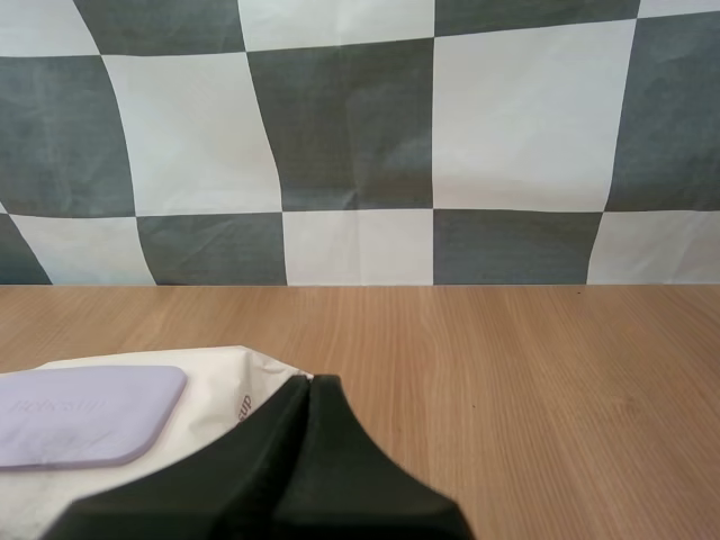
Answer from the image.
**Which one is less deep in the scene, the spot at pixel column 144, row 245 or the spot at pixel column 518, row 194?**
spot at pixel column 518, row 194

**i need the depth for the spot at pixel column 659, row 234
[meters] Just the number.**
0.408

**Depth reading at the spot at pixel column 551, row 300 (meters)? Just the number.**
0.424

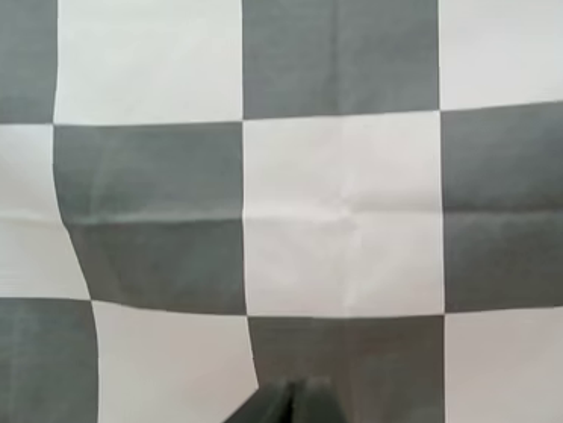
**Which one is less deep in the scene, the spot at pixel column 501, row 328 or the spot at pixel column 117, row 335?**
spot at pixel column 501, row 328

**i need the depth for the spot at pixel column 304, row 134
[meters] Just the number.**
0.456

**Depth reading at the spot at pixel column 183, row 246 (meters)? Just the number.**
0.483

